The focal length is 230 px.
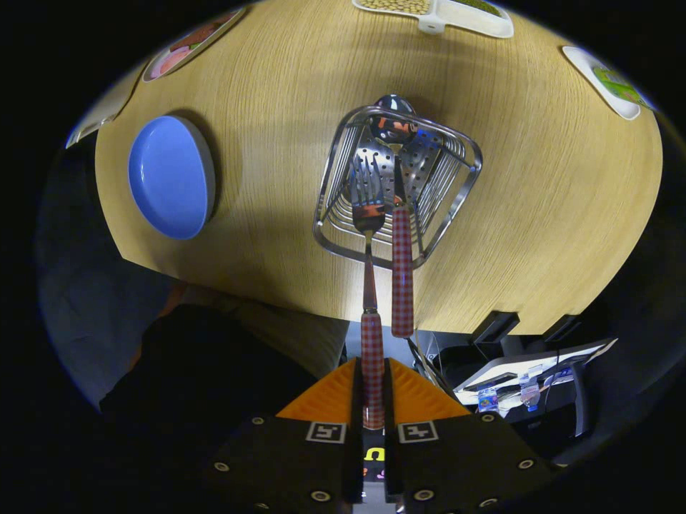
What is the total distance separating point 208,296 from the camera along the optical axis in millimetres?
397

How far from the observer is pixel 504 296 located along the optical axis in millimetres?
254

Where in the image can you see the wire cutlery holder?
[460,193]

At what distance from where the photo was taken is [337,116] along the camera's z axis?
0.570 ft

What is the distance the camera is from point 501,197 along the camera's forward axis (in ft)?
0.588

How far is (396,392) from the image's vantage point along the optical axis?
0.303 ft

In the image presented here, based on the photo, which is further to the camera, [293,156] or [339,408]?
[293,156]

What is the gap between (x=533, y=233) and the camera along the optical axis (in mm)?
189

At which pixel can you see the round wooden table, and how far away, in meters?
[553,214], 0.167 meters

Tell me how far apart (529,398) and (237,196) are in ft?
2.352

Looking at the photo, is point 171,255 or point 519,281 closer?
point 519,281

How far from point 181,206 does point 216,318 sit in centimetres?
20.3

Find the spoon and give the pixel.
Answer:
[401,271]

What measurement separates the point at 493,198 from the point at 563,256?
14.0 cm

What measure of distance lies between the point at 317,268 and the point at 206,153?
0.712 feet

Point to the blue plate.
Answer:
(168, 176)

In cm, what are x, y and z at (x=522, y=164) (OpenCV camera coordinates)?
(15.8, -10.1, 15.1)

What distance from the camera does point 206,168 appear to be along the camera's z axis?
20.5cm

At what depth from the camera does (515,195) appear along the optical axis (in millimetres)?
173

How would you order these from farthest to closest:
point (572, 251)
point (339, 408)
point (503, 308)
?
1. point (503, 308)
2. point (572, 251)
3. point (339, 408)

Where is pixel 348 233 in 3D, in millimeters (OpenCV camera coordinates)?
(5, -30, 255)
